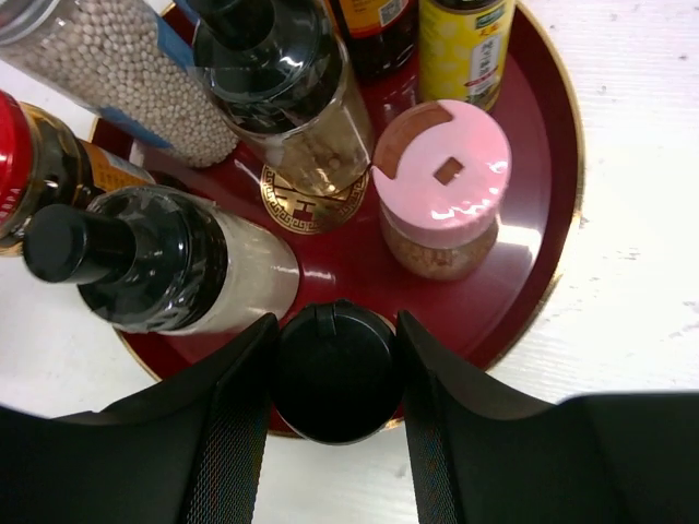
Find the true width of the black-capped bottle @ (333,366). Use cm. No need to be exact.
About 4 cm across.
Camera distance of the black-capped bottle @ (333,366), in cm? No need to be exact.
I'd estimate 12 cm.
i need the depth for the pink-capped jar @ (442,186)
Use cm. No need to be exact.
That's 15 cm.
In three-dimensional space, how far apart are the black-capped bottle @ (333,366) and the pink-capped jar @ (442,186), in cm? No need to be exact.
That's roughly 7 cm.
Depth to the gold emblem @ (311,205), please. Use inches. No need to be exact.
Somewhere near 11 in.
